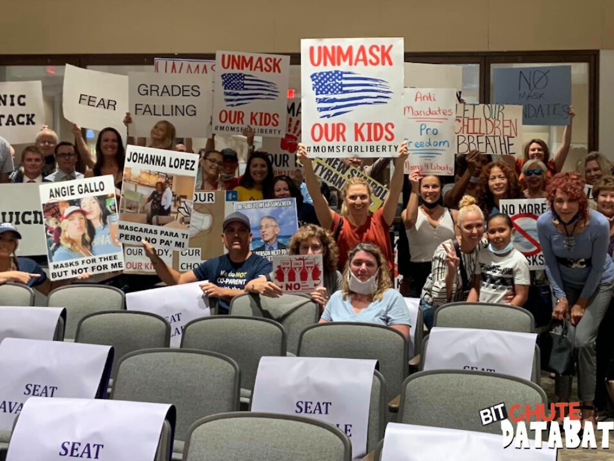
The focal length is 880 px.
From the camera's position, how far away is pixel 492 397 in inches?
129

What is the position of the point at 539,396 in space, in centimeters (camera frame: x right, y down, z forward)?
(84, 60, 320)

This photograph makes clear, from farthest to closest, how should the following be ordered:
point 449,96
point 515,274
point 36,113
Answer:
point 36,113
point 449,96
point 515,274

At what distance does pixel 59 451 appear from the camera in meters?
2.75

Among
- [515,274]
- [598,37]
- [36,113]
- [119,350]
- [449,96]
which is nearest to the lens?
[119,350]

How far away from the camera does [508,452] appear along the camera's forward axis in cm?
249

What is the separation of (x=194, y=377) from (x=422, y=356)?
45.2 inches

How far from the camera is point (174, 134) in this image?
7473 millimetres

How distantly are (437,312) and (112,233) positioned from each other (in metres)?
2.32

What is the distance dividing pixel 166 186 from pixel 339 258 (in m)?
1.33

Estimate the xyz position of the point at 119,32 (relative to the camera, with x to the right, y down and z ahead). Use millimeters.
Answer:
(-2360, -2490, 11158)

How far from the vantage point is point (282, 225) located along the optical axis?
19.8 ft

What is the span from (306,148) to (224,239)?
90cm

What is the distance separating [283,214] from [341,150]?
61 centimetres

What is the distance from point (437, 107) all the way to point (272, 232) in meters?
1.69

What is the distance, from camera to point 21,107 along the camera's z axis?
8010 millimetres

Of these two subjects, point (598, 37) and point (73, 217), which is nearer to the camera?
point (73, 217)

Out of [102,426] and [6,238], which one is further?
[6,238]

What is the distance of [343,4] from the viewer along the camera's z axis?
10.8 m

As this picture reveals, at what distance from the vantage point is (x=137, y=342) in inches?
173

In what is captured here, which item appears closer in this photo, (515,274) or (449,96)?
(515,274)

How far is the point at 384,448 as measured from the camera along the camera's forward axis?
8.49 feet

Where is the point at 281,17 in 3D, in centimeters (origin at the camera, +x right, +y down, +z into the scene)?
(-32, -262, 1090)
